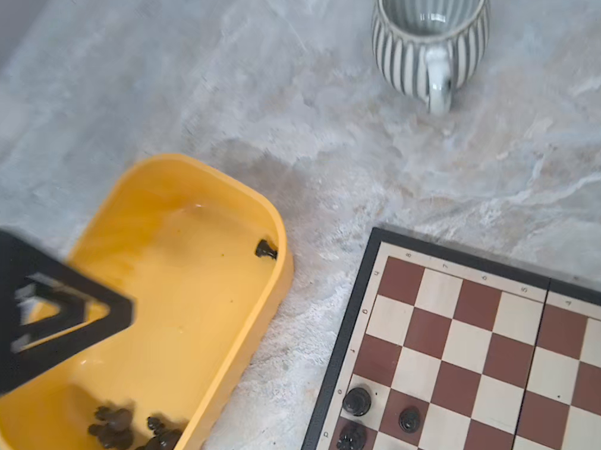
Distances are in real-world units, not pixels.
The direct distance between point <164, 193> and point <242, 260> works out to 92 millimeters.
The distance from the camera to point <242, 260> comes out to 377 millimeters.
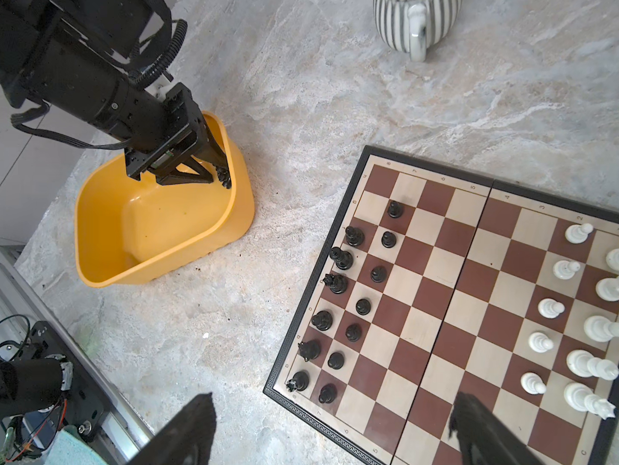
The direct distance between point <464, 171> and point <199, 422> works out to 311 millimeters.
The distance from the camera to point <199, 422> comes out to 84 millimeters.
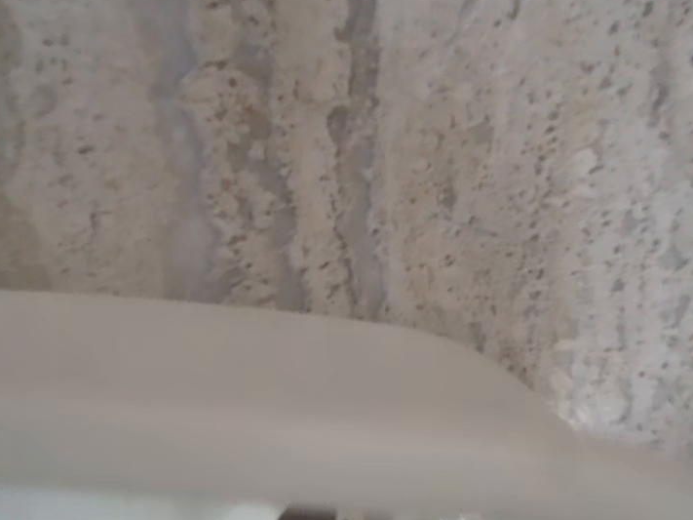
The direct distance between point <207, 289> and point <469, 317> works out to 43 millimeters.
The distance from the camera to point <559, 252> comes out to 107 millimeters.
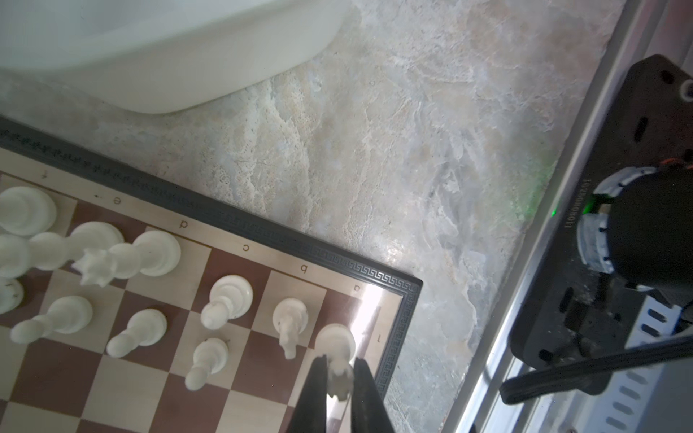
The direct distance between point <620, 130> and point <107, 167> works out to 289 millimeters.
The distance from the camera to point <619, 340> comes out to 149 millimeters.
